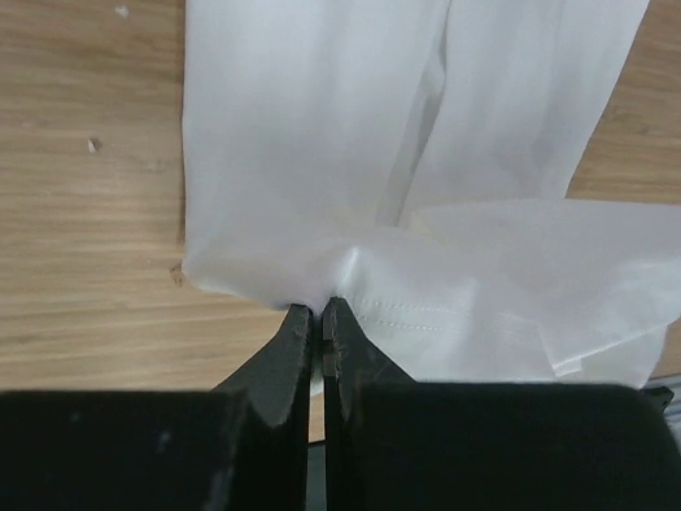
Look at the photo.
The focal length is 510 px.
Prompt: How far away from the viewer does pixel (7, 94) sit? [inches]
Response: 7.3 in.

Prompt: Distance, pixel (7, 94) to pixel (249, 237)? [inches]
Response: ~4.4 in

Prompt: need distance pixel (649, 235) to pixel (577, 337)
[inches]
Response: Estimated: 2.1 in.

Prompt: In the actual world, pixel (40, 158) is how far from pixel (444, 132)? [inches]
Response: Straight line: 7.3 in.

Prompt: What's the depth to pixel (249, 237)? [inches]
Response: Close to 9.6 in.

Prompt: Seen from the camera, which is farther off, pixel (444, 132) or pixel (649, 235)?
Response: Pixel (444, 132) is the more distant one.

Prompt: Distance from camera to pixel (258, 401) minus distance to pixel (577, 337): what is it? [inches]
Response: Estimated -4.7 in.

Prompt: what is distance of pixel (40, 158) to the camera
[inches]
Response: Roughly 7.9 in.

